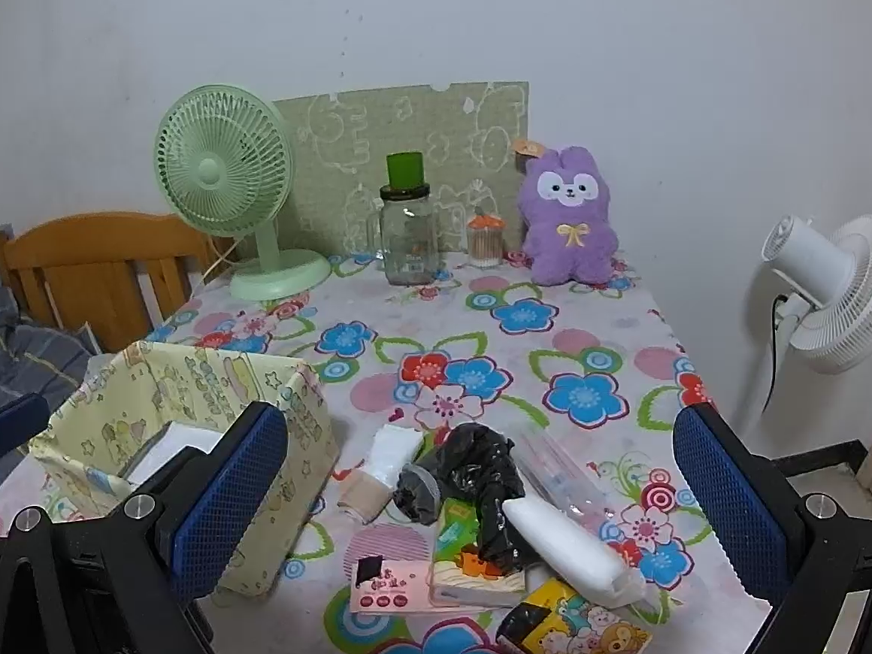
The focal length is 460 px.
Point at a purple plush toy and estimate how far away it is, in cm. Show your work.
Location: (565, 195)
Opposite edges: (527, 222), (607, 212)
Size in pixels = sqrt((607 - 527)^2 + (222 - 212)^2) = 81 px
Real size ≈ 12.1 cm
Depth = focal length * real size / size in pixels = 460 * 12.1 / 81 = 68.7 cm
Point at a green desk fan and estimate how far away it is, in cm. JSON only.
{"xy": [222, 150], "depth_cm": 52.0}
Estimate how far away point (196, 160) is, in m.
0.517
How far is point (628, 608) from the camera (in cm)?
21.9
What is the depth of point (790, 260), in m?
0.614
